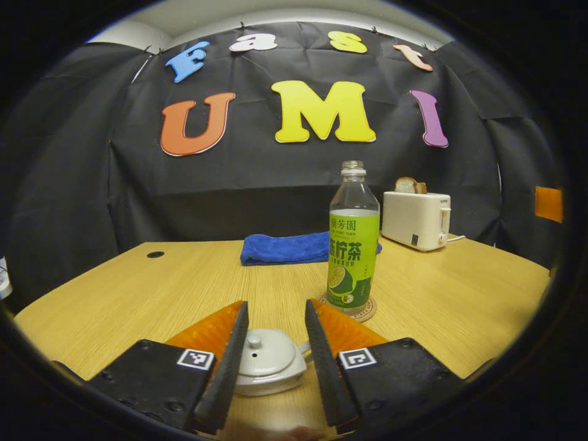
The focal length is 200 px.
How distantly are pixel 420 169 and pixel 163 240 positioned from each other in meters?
0.991

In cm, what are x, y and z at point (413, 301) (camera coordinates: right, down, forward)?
(17.6, 12.9, 22.3)

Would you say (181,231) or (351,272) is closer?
(351,272)

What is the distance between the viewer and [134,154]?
1.781 feet

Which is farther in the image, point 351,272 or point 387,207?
point 387,207

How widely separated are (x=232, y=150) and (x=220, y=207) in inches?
8.47

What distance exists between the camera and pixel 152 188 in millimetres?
568

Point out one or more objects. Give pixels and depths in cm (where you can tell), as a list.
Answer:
- white toaster [416, 211]: 40.3 cm
- white teapot [267, 364]: 8.7 cm
- round coaster [363, 313]: 21.0 cm
- folded blue towel [281, 248]: 46.0 cm
- wooden table [140, 294]: 23.4 cm
- green-labelled water bottle [352, 245]

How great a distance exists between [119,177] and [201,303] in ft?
2.455

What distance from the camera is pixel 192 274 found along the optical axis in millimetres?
344

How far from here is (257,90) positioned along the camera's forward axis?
561 millimetres

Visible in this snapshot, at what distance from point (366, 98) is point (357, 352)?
788 mm

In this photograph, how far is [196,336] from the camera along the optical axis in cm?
7.9

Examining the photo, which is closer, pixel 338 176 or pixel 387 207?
pixel 387 207

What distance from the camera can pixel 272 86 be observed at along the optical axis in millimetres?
553

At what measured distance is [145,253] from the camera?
1.459 feet

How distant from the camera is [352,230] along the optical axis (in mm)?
186

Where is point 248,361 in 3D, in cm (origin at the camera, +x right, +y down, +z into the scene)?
(-2.5, 9.7, 8.7)
